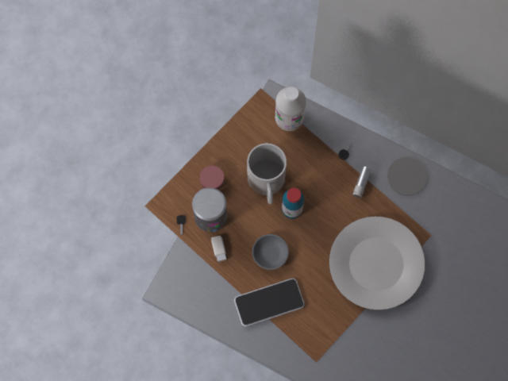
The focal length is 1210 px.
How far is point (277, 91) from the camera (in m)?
2.806
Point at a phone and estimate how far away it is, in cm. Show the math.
Position in the image: (269, 302)
Edge pixels: (238, 312), (300, 292)
Apparent size = √((300 − 238)² + (312 − 292)²) = 65 px
True size ≈ 14.3 cm
Distance from the camera = focal length × true size / apparent size = 1210 × 14.3 / 65 = 266.2 cm
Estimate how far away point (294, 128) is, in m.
2.769
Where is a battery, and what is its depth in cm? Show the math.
Position in the image: (361, 182)
Edge pixels: (356, 197), (366, 168)
Apparent size = √((366 − 356)² + (197 − 168)²) = 31 px
True size ≈ 7.2 cm
Distance from the camera = focal length × true size / apparent size = 1210 × 7.2 / 31 = 281.0 cm
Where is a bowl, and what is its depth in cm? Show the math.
Position in the image: (270, 252)
Edge pixels: (252, 252), (287, 252)
Apparent size = 287 − 252 = 35 px
True size ≈ 7.7 cm
Distance from the camera = focal length × true size / apparent size = 1210 × 7.7 / 35 = 266.2 cm
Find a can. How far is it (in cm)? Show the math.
Position in the image: (209, 209)
Edge pixels: (194, 212), (226, 207)
Apparent size = √((226 − 194)² + (212 − 207)²) = 32 px
True size ≈ 7.0 cm
Distance from the camera = focal length × true size / apparent size = 1210 × 7.0 / 32 = 264.7 cm
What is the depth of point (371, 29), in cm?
300.7
